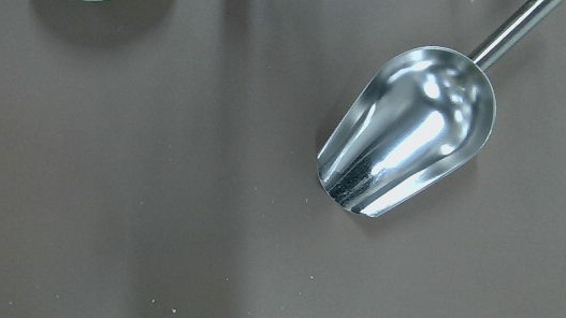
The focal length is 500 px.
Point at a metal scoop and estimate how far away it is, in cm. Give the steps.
Pixel: (422, 117)
Endpoints: (424, 47), (484, 141)
Apparent span = sqrt((484 - 424)**2 + (141 - 47)**2) = 112 px
Physical span ~ 8.6 cm
Depth = focal length * physical span / apparent span = 500 * 8.6 / 112 = 38.4 cm
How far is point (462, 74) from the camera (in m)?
0.383
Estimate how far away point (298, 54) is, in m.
0.433
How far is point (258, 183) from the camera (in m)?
0.421
